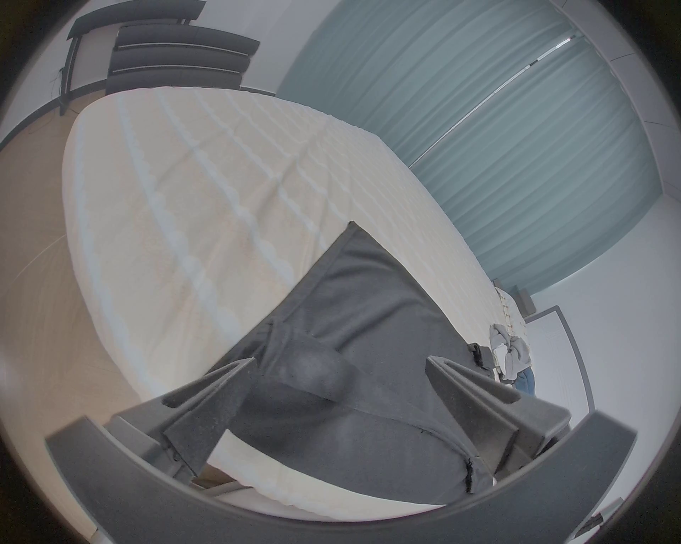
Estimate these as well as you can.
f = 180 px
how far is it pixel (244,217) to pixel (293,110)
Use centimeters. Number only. 49.1
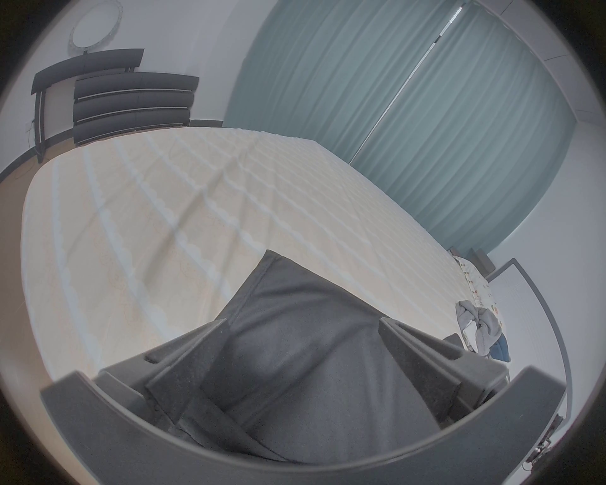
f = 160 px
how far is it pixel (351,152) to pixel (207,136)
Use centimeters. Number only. 125.2
